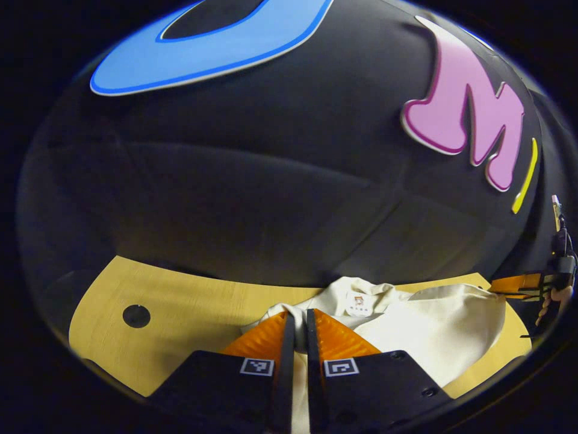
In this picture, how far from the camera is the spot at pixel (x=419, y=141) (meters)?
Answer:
0.16m from the camera.
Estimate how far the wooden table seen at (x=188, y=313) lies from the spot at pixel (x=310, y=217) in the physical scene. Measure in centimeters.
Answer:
Straight line: 28cm.
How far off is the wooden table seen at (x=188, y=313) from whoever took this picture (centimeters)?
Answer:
Approximately 26cm.
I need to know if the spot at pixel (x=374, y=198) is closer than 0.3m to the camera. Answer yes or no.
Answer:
Yes
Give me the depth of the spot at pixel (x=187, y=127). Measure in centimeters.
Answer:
The camera is 15cm from the spot at pixel (x=187, y=127).
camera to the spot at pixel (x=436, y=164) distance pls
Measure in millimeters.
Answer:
Somewhere near 182mm.
